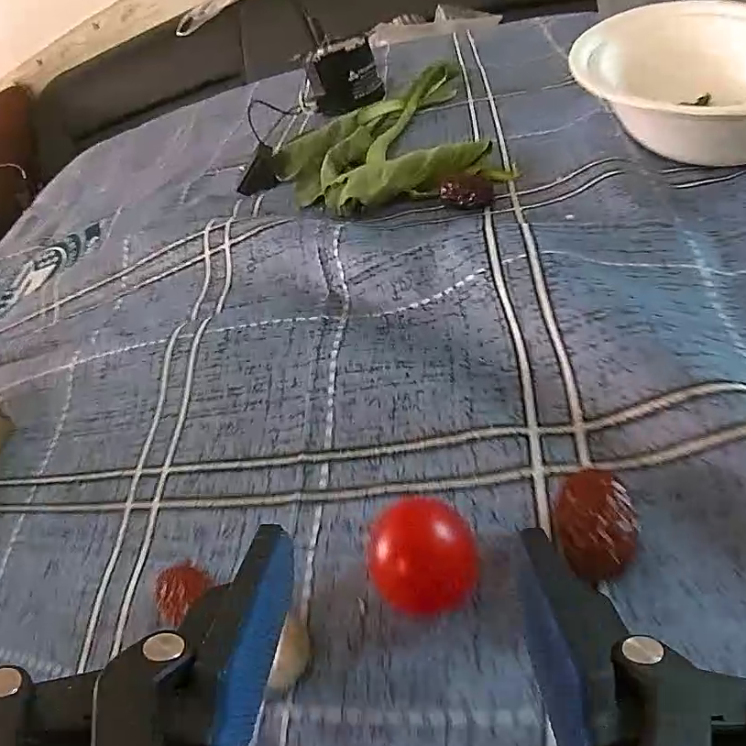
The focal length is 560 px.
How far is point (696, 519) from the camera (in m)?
0.138
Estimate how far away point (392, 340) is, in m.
0.216
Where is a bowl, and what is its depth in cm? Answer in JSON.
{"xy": [702, 77], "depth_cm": 26.2}
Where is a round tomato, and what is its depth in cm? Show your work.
Position in the image: (422, 553)
Edge pixels: (366, 557), (478, 557)
Apparent size = 478 - 366 = 112 px
Actual size ≈ 2.8 cm
Distance from the camera = focal length · actual size / apparent size = 560 · 2.8 / 112 = 14.0 cm
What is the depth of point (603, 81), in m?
0.250
